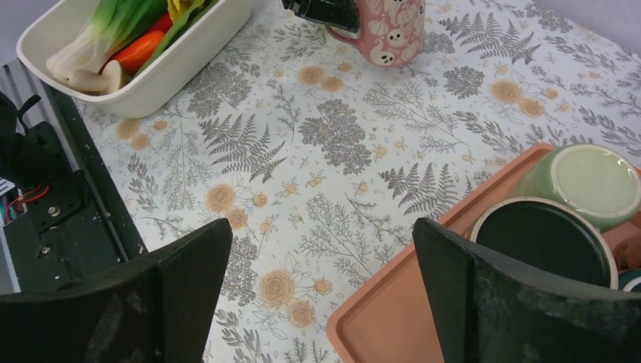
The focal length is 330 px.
> The tray at x=381, y=329 closer than 20 inches to the fingertips?
A. Yes B. No
A
> Estimate how much forward motion is left before the fingertips come level with the pink mug at x=388, y=41.
A. 13 inches B. 19 inches C. 9 inches D. 6 inches
A
> Measured only along the gripper's pointing direction, how far away from the fingertips is the green mug at x=581, y=177?
A. 3 inches B. 4 inches
B
